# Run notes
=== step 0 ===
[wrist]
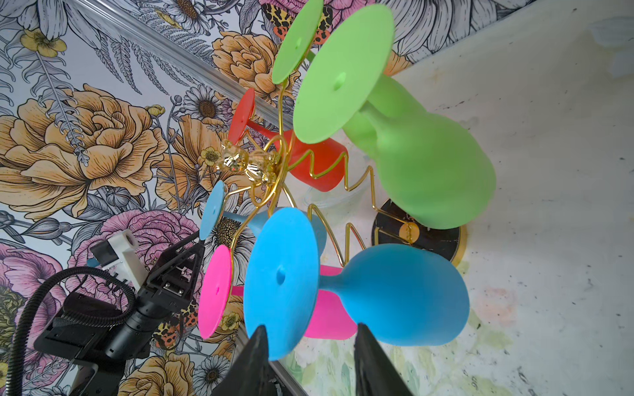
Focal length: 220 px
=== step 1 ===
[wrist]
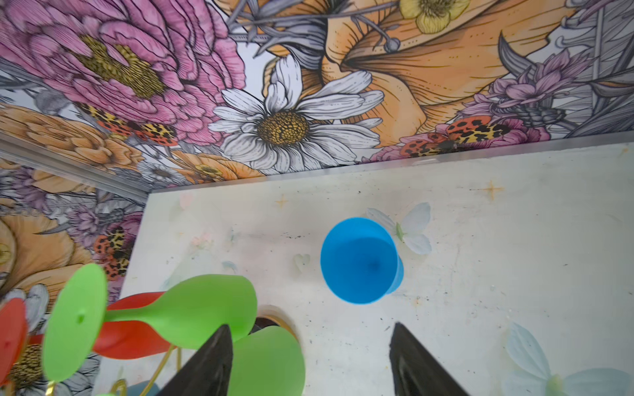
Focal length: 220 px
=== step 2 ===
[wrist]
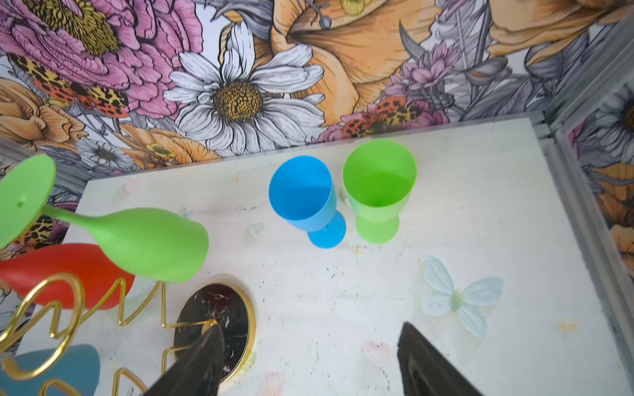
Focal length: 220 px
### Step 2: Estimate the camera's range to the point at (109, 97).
Roughly 42.0 cm

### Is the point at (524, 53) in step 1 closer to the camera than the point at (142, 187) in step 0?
Yes

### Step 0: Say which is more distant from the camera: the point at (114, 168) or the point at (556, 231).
The point at (114, 168)

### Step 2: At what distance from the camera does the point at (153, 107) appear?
Roughly 43.7 cm

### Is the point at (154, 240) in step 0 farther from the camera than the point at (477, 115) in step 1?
Yes

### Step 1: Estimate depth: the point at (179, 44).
Roughly 25.6 cm

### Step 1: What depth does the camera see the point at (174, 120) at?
Roughly 38.9 cm

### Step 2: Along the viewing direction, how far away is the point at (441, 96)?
Roughly 39.2 cm

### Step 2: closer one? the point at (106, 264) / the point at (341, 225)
The point at (106, 264)

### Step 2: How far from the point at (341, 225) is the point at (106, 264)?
Roughly 34.9 cm

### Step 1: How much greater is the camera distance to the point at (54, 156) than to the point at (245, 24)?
Roughly 33.6 cm

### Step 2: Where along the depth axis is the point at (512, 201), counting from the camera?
Roughly 35.4 cm

